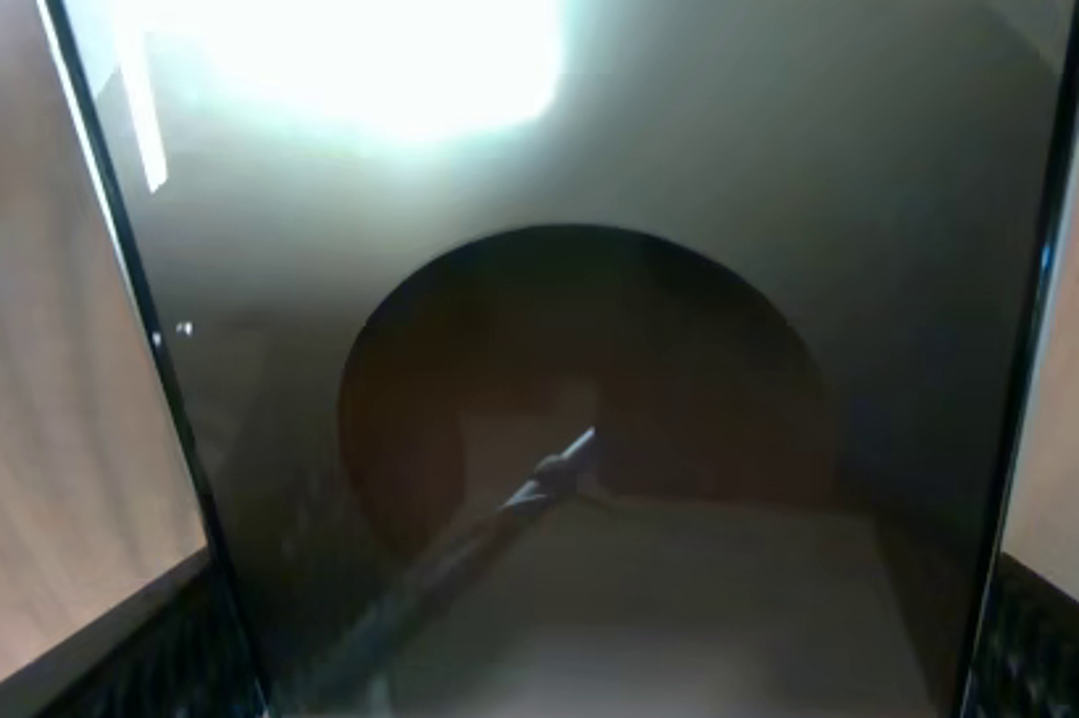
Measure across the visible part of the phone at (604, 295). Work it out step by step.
Physical size ~ 8.3 cm
Edges: (136, 300), (1046, 292)
Apparent size = sqrt((1046 - 136)**2 + (300 - 292)**2) = 910 px
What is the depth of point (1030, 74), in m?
0.069
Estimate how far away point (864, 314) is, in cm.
7.7
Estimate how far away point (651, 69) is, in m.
0.069
